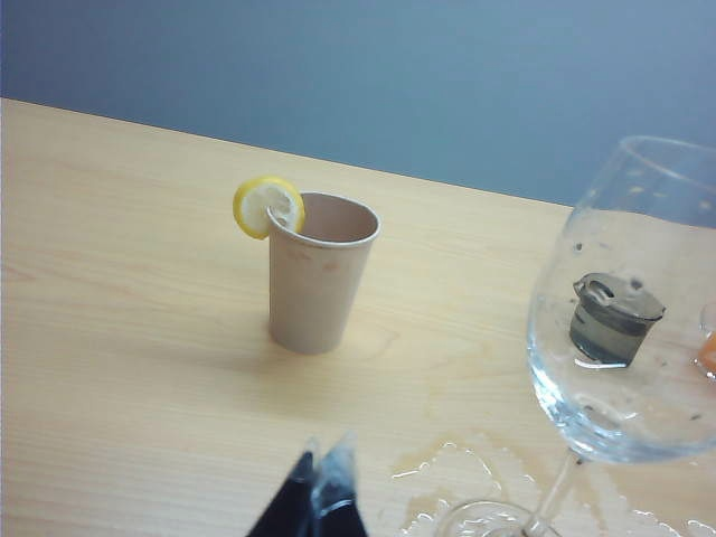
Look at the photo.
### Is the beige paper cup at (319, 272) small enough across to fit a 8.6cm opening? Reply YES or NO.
YES

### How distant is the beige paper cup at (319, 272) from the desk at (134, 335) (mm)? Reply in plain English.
Straight-line distance, the desk at (134, 335) to the beige paper cup at (319, 272): 132mm.

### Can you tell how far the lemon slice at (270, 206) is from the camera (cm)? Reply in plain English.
Measured from the camera, the lemon slice at (270, 206) is 31.9cm away.

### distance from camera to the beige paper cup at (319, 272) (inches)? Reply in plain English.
The distance from the camera to the beige paper cup at (319, 272) is 12.0in.

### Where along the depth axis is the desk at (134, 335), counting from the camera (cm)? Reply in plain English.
From the viewpoint of this photo, the desk at (134, 335) is 33.2cm away.

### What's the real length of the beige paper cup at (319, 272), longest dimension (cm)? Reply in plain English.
The actual length of the beige paper cup at (319, 272) is close to 11.1cm.

